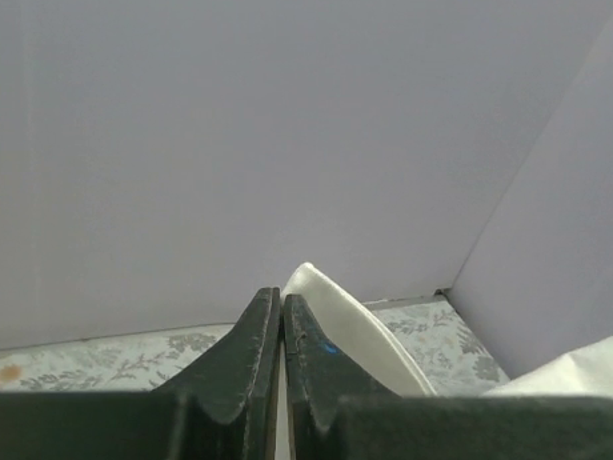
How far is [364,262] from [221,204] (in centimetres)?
33.3

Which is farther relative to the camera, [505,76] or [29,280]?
[505,76]

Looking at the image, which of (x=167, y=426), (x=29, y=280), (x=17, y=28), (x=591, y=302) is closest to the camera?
(x=167, y=426)

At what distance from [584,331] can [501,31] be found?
506 millimetres

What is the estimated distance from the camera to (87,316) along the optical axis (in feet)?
2.594

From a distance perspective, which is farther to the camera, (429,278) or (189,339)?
(429,278)

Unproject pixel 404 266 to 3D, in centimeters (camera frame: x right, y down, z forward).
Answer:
(19.3, 7.1, 104.3)

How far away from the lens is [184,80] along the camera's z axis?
2.072 feet

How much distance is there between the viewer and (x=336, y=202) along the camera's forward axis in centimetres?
86.0

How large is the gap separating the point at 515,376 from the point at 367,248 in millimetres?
383

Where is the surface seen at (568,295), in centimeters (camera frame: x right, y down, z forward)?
(45.1, 11.3, 91.1)

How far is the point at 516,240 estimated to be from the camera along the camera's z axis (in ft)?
3.287

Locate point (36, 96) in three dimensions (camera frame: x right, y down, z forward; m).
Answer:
(-0.302, -0.149, 0.572)

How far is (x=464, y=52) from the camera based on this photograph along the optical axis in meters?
0.778

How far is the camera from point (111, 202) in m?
0.690

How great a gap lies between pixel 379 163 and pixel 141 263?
1.319 ft

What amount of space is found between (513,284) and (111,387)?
741mm

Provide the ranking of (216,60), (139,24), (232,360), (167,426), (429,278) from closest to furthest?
1. (167,426)
2. (232,360)
3. (139,24)
4. (216,60)
5. (429,278)

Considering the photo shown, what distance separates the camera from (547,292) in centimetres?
94.8

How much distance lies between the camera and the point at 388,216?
934 millimetres

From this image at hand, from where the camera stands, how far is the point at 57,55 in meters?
0.555

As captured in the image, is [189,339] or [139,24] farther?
[189,339]
